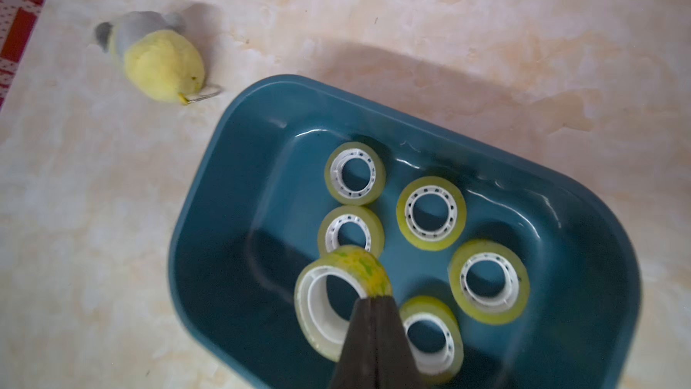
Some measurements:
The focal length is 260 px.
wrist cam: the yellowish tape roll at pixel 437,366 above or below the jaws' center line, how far Just 9.7 centimetres down.
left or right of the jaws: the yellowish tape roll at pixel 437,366 My answer: right.
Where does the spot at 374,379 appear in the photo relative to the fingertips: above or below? The spot at 374,379 appears below the fingertips in the photo.
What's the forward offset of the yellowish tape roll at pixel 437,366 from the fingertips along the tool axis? 3.9 centimetres in the pointing direction.
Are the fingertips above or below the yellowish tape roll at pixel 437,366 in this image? In the image, the fingertips are above the yellowish tape roll at pixel 437,366.
